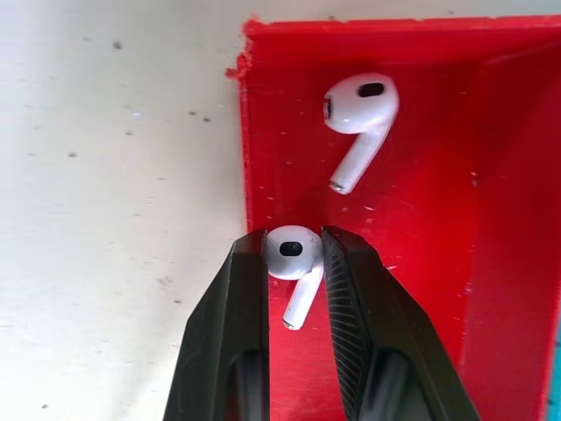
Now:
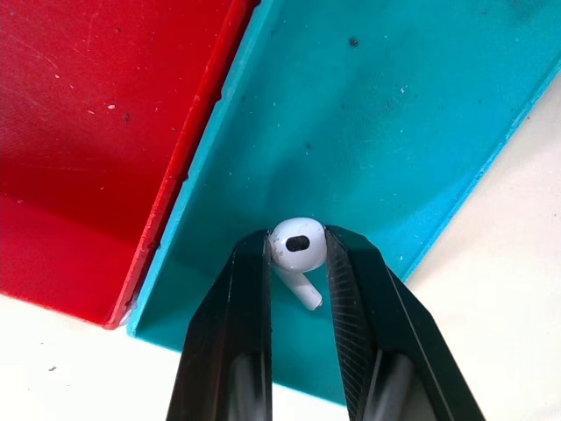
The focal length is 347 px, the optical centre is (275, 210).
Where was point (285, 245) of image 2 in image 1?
moved
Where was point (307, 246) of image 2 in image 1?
moved
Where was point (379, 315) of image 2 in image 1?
on the gripper
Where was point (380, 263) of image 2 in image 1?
on the gripper
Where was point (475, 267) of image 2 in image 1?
out of view
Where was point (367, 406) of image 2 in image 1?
on the gripper
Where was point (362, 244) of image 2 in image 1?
on the gripper
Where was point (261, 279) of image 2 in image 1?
on the gripper
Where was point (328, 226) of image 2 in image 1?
on the gripper
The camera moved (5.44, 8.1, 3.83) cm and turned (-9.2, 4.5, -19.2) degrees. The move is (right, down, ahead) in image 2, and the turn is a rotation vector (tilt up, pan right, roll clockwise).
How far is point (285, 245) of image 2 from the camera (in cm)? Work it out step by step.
In image 1: it moved, so can't triangulate
Depth ≈ 9.2 cm
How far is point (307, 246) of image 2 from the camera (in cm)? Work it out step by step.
In image 1: it moved, so can't triangulate
Depth ≈ 9.3 cm
